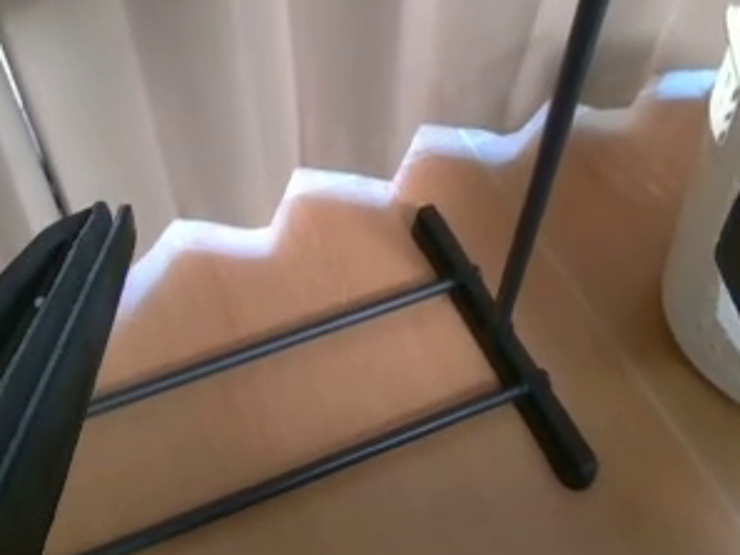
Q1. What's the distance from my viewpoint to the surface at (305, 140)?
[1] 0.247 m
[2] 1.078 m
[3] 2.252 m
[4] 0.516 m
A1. 2

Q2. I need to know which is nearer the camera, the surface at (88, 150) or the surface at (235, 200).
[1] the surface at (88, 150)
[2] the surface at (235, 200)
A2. 1

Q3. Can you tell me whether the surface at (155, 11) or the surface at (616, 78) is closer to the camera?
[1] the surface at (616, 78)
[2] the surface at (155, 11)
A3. 2

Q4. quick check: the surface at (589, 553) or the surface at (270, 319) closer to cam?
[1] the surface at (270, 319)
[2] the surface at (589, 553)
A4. 2

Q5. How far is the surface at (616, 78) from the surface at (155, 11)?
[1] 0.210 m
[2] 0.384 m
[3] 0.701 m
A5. 3

